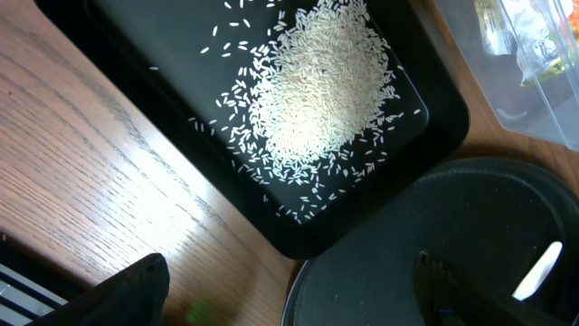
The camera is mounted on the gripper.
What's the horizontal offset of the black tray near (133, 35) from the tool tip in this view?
118 mm to the left
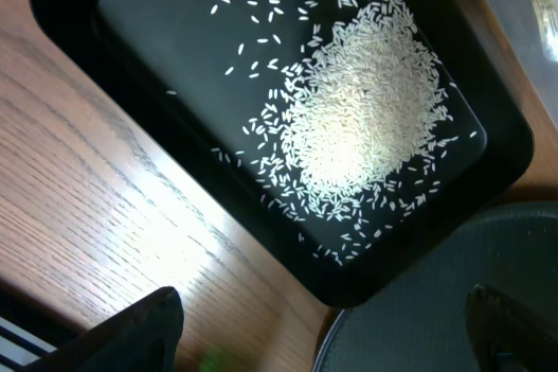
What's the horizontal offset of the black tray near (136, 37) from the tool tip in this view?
121 mm to the left
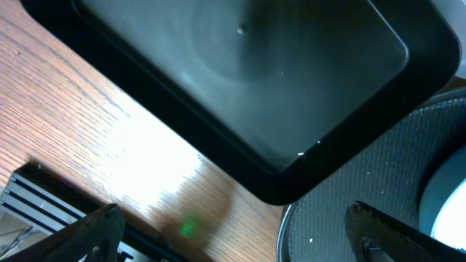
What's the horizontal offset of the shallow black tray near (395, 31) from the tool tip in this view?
132 mm to the right
